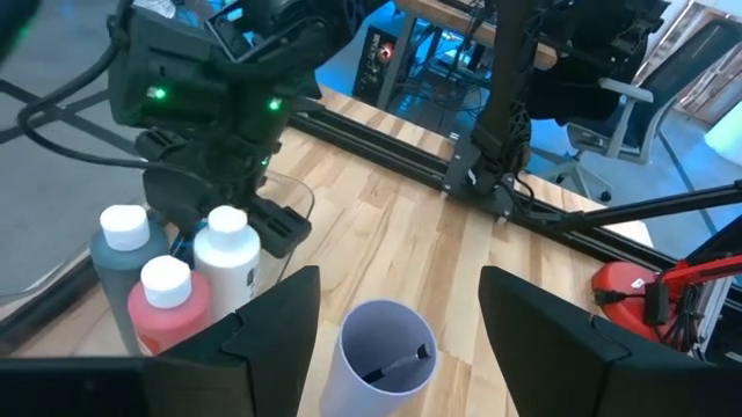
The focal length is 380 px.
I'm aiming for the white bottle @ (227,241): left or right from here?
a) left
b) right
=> a
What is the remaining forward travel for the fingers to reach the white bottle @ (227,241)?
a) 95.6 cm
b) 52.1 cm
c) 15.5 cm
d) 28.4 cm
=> c
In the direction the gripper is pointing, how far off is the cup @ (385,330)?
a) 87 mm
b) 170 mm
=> b
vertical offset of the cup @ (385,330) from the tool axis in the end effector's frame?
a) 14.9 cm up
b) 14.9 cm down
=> b
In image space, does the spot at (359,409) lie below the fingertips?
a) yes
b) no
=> a
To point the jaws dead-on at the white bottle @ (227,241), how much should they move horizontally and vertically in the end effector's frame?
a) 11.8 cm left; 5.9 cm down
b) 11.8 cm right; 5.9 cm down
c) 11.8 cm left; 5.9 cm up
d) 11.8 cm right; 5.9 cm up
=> a
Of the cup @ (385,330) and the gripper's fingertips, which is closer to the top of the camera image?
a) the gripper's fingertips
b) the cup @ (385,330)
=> a
